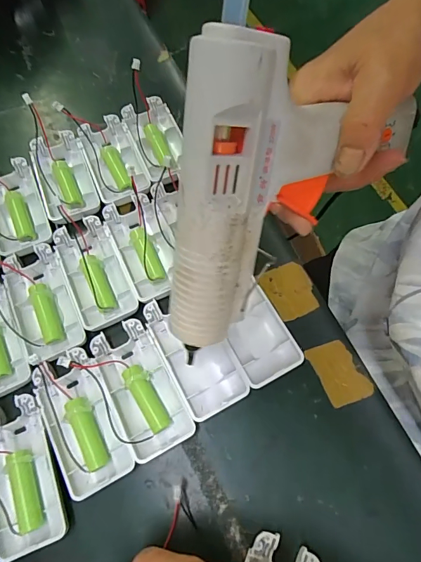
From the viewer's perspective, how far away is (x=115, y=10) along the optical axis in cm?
43.2

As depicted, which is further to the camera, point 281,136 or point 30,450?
point 30,450

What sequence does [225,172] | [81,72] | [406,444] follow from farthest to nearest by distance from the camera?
1. [81,72]
2. [406,444]
3. [225,172]

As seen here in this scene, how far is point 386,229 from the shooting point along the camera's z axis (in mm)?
381

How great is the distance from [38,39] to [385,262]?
42.5 centimetres

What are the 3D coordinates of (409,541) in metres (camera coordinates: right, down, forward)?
(0.128, 0.167, 0.245)

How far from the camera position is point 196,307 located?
225 millimetres

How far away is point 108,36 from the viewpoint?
1.352 feet

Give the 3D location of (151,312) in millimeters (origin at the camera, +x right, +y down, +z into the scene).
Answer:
(-45, 24, 292)

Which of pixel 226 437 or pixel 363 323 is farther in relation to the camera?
pixel 363 323

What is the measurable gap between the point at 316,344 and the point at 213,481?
12.2cm

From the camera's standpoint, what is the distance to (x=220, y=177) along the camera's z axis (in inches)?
7.64

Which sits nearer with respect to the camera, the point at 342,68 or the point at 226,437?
the point at 342,68

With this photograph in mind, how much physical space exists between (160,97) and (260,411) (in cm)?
29.7

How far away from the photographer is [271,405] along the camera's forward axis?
27.9cm

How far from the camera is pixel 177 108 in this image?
0.373m

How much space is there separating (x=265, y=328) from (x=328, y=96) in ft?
0.534

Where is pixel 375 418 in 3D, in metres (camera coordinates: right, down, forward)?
(0.116, 0.097, 0.270)

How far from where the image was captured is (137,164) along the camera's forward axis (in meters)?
0.341

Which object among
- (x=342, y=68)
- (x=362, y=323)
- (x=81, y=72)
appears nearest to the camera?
(x=342, y=68)

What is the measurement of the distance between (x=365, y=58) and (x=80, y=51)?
1.054 feet

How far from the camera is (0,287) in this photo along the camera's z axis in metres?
0.302

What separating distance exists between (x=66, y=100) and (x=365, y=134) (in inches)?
12.07
